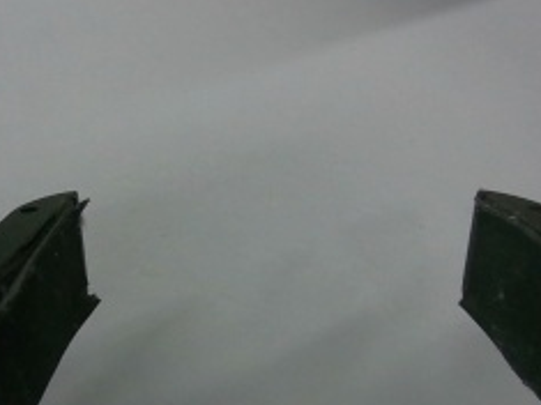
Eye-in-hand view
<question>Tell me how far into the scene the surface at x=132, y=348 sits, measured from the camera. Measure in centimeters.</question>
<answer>I'd say 11.7 cm.</answer>
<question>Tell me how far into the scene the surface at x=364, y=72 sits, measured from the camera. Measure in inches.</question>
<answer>Maybe 7.1 in.</answer>
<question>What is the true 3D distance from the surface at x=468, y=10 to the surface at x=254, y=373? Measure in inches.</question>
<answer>Roughly 6.8 in in a straight line.</answer>
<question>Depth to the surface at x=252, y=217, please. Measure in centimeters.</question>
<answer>It's about 14.1 cm away.</answer>
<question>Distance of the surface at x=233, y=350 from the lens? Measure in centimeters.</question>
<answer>Roughly 11.9 cm.</answer>
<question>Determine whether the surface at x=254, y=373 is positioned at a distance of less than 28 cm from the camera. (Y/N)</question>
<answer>Y.</answer>
